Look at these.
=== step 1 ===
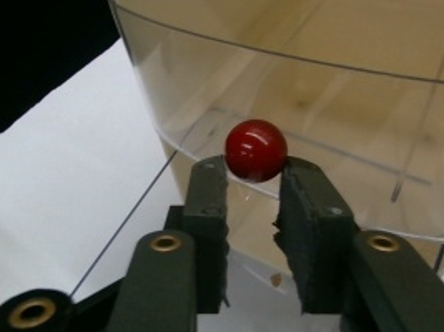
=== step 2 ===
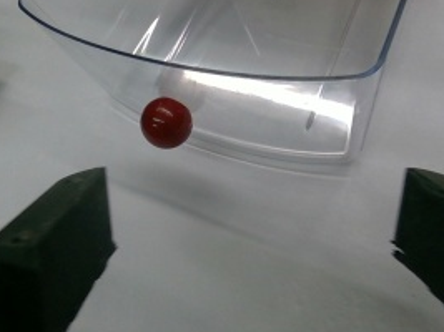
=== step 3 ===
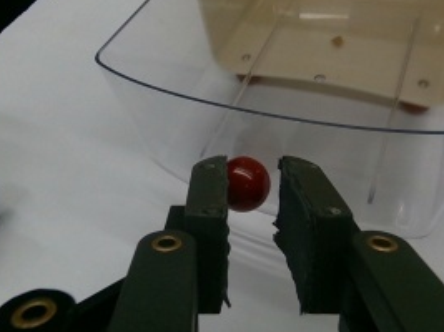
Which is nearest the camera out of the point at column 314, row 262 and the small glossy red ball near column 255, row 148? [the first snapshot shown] The point at column 314, row 262
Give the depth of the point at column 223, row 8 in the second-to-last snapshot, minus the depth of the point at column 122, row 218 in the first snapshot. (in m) -0.06 m
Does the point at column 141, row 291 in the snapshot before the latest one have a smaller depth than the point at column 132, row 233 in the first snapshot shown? Yes
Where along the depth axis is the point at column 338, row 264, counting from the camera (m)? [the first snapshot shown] 0.08 m
